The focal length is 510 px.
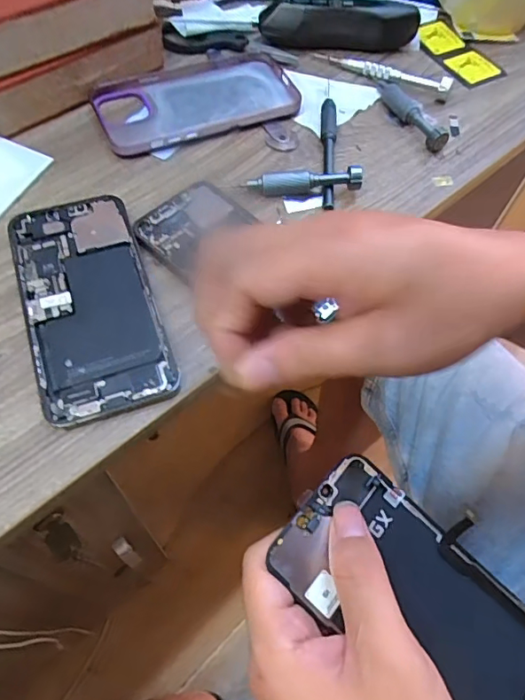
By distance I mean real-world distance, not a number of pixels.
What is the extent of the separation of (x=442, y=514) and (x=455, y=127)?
34.1cm

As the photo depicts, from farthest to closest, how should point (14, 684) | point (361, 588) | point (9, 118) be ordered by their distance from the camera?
point (14, 684) > point (9, 118) > point (361, 588)

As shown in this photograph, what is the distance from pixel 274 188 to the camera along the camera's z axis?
1.212 feet

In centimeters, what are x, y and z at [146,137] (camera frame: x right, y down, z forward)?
(-9.0, -16.5, 39.5)

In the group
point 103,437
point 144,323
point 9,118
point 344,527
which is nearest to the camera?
point 344,527

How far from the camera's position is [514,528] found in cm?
42.0

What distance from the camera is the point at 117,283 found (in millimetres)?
323

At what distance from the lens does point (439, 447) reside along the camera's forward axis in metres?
0.483

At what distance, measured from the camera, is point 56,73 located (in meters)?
0.390

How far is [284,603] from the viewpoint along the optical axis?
225 millimetres

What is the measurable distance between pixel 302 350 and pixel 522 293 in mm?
97

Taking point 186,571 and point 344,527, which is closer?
point 344,527

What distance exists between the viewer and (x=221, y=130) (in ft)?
1.335

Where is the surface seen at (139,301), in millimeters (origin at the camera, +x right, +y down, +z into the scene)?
(-77, -30, 318)

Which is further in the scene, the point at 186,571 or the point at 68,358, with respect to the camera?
the point at 186,571

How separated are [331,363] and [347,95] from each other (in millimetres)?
326

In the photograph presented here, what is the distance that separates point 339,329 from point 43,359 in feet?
0.583

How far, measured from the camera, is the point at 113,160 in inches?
15.32

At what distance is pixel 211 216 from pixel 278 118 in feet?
0.406

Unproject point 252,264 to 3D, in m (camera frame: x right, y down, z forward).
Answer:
(-0.004, -0.036, 0.216)

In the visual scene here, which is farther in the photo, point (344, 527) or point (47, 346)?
point (47, 346)

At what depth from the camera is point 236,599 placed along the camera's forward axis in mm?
938

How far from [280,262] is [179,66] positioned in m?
0.332
